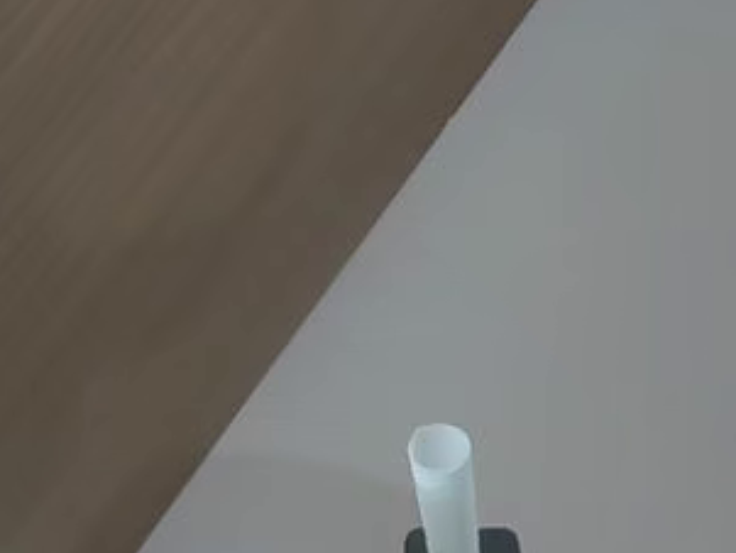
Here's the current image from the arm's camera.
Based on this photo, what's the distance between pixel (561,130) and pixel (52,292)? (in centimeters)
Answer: about 46.4 cm
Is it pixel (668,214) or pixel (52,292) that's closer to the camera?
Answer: pixel (52,292)
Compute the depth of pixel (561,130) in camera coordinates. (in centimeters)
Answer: about 81.9 cm
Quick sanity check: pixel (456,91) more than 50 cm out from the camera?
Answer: yes
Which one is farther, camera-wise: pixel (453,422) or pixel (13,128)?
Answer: pixel (453,422)
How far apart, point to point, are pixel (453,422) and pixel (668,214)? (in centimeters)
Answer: about 24.4 cm
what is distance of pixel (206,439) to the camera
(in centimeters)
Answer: about 80.7 cm
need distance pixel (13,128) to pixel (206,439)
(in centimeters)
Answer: about 42.4 cm
